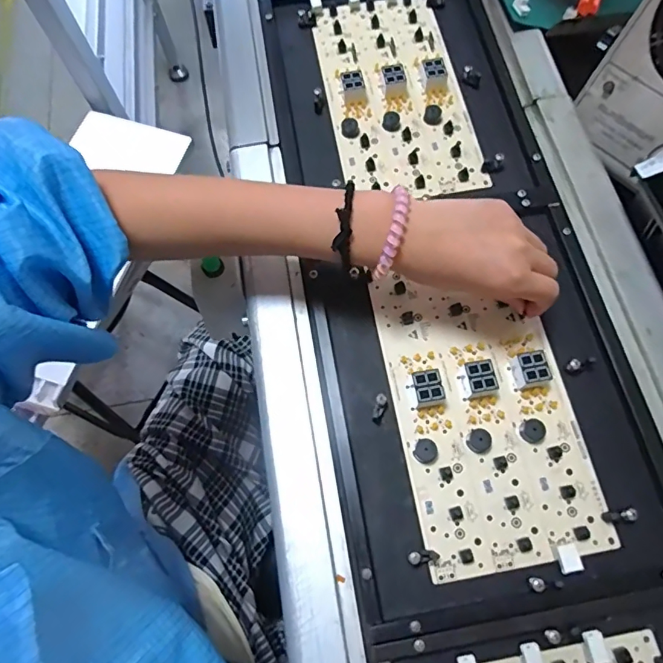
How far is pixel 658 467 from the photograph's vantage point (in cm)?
33.2

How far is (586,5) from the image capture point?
496mm

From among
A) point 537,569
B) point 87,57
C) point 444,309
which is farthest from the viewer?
point 87,57

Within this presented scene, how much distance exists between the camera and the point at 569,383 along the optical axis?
14.29 inches

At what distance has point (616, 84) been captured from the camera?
45.6 cm

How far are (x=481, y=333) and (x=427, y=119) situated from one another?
0.735 feet

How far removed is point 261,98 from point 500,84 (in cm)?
23.8

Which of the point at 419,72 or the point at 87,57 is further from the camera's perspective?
the point at 87,57

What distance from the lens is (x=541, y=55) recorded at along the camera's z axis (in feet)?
1.56

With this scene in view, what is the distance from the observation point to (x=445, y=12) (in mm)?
514

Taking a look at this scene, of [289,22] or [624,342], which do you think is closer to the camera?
[624,342]

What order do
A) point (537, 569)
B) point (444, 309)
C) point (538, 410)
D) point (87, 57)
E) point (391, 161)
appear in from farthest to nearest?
point (87, 57) > point (391, 161) > point (444, 309) > point (538, 410) > point (537, 569)

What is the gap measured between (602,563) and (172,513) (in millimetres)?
419

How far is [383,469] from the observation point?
1.136 feet

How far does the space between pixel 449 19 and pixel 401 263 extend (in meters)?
0.36

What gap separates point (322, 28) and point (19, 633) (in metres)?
0.56

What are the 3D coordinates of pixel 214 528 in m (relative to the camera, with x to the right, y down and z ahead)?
(-0.131, 0.222, 0.531)

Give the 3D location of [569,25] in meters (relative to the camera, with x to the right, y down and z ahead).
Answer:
(0.249, -0.319, 0.489)

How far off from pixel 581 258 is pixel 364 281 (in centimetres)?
18.6

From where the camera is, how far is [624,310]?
1.233 feet

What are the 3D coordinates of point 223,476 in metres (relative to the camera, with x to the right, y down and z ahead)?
(-0.131, 0.177, 0.577)

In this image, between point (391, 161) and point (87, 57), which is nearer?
point (391, 161)

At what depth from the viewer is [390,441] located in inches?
13.91
